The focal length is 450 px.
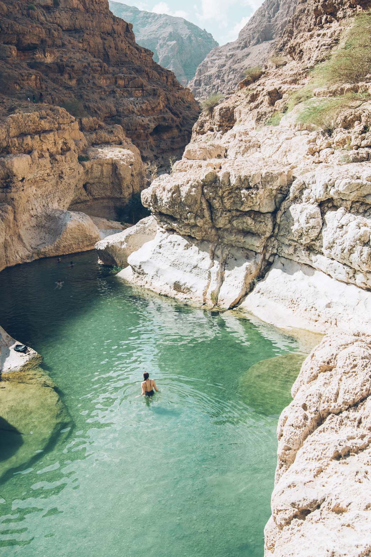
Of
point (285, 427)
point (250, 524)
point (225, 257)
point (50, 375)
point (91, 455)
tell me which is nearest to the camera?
point (285, 427)

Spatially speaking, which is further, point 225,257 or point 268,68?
point 268,68

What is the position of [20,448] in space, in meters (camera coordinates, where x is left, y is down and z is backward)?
(3.18, 3.25, -8.37)

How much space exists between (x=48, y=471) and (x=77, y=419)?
168 cm

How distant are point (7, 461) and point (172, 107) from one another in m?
41.4

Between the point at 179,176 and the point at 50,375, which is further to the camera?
the point at 179,176

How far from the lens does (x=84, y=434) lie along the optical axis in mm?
8911

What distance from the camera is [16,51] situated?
110ft

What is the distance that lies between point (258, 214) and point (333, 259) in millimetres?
3494

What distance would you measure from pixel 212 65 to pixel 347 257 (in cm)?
7378

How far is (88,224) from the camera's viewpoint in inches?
1045

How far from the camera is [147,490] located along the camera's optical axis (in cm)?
733

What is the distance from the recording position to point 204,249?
17813mm

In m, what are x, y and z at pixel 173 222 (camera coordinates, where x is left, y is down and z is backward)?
(0.55, -2.37, -18.56)

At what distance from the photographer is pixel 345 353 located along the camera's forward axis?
4.33 m

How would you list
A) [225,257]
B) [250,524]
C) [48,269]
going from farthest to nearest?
[48,269], [225,257], [250,524]

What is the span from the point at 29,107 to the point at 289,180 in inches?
739

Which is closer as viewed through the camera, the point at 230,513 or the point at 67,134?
the point at 230,513

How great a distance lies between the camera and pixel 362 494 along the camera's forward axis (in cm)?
323

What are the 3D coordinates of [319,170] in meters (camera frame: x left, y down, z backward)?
(-4.29, -3.52, -14.91)

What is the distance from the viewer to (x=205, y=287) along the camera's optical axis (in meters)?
17.0

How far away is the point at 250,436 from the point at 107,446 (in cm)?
276

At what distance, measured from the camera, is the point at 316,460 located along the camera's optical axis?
3.81m
